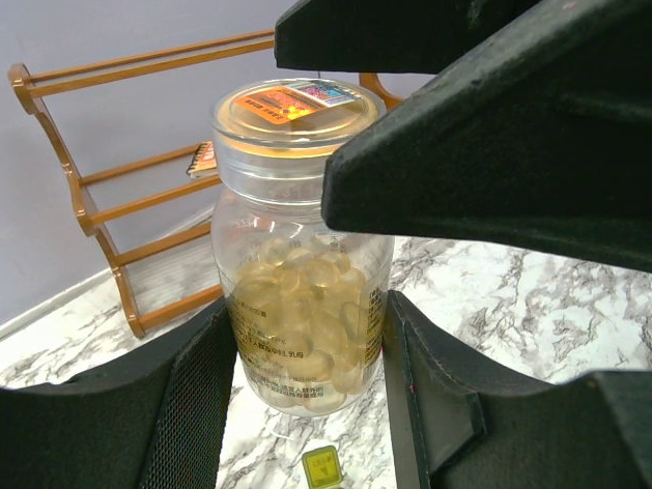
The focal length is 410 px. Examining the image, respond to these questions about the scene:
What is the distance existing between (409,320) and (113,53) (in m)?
0.628

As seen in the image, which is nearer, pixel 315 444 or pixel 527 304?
pixel 315 444

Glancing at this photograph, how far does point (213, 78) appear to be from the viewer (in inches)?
27.75

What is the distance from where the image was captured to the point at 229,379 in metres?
0.129

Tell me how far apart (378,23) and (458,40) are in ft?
0.092

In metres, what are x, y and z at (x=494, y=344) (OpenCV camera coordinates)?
(0.192, 0.114, 0.456)

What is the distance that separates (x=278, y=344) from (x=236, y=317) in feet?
0.049

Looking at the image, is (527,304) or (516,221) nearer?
(516,221)

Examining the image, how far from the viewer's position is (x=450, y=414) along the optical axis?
0.069m

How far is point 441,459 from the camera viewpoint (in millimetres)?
74

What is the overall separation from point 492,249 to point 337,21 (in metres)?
0.537

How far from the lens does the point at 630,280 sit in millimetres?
515

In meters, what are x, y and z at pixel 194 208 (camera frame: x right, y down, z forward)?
(-0.241, -0.065, 0.749)

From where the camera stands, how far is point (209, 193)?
769 mm

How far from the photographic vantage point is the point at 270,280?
0.098 metres

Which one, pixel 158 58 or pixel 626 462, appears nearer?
pixel 626 462

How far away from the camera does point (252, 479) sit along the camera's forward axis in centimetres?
36.2

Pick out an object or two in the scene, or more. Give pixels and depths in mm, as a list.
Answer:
- pills [307, 276]: 97 mm
- orange lid [296, 105]: 86 mm
